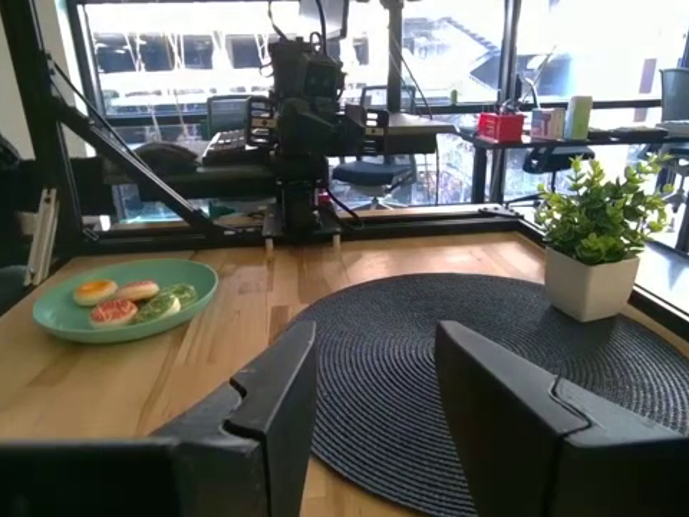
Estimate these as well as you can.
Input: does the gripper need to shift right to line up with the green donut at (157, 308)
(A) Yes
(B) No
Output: B
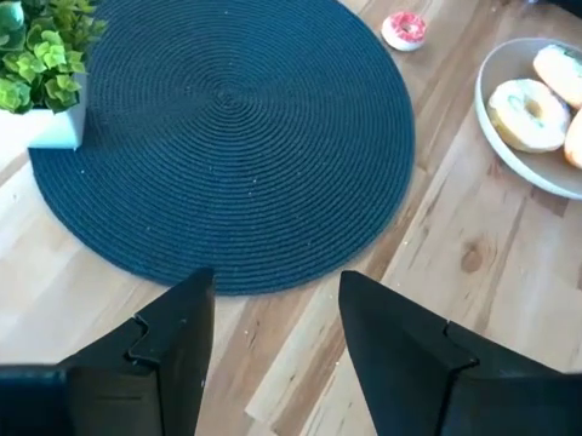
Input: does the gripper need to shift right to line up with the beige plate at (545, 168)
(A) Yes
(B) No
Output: A
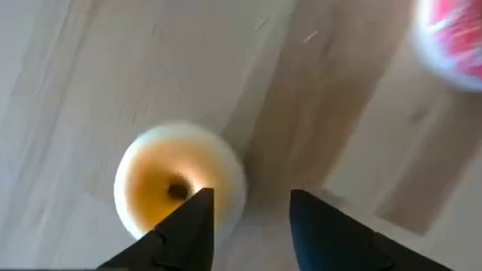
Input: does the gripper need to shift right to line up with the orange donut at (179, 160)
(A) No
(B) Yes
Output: A
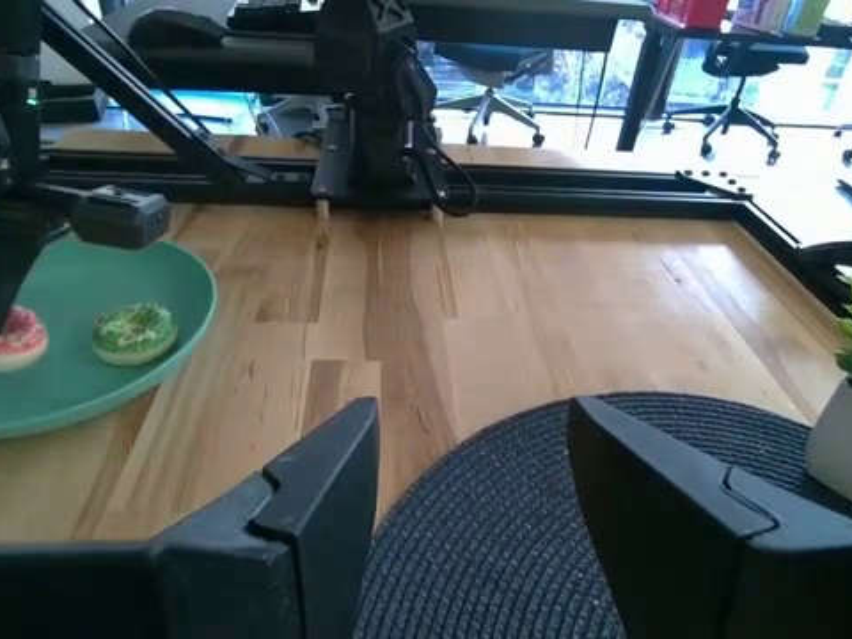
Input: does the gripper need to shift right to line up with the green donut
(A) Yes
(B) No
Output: B
